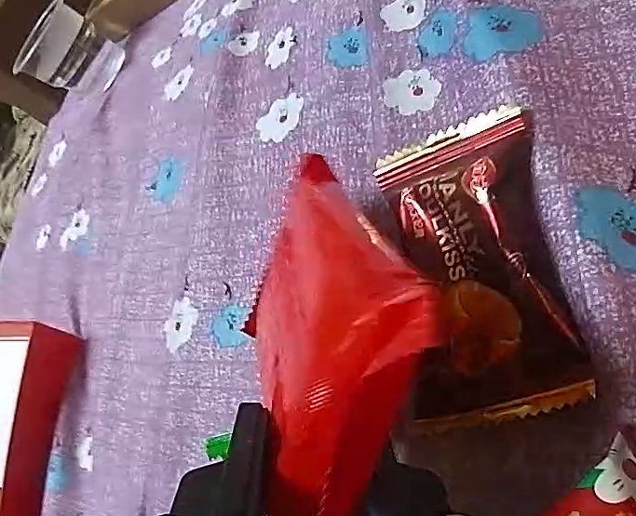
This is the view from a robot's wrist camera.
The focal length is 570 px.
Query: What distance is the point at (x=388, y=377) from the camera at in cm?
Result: Approx. 9.0 cm.
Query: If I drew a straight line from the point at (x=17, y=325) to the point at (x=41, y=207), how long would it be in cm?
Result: Approx. 15.6 cm.
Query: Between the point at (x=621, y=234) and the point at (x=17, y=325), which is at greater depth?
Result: The point at (x=17, y=325).
